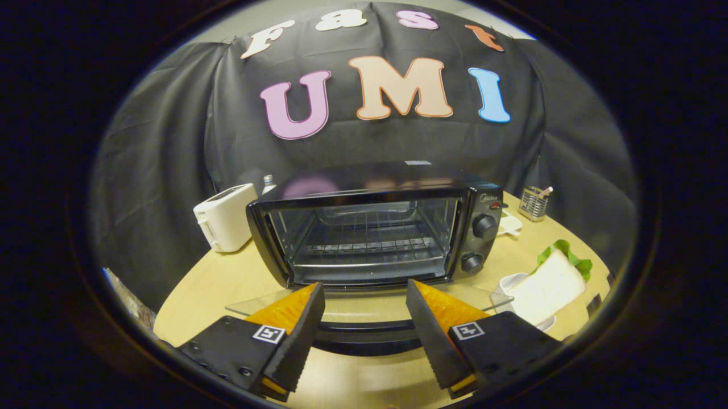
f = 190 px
So how far away from us is the spot at pixel 488,147 in this picture?
61.2 cm

What's the spatial distance between the toaster oven at 375,227 and the spot at pixel 389,271? (Use 'None' if it's out of view.)
13.7 cm

Checking: how far is the spot at pixel 454,111 from the spot at pixel 498,175?
37.9 cm

Which is the far one, the spot at pixel 439,129 or the white toaster? (Use 'None' if it's out of view.)
the spot at pixel 439,129

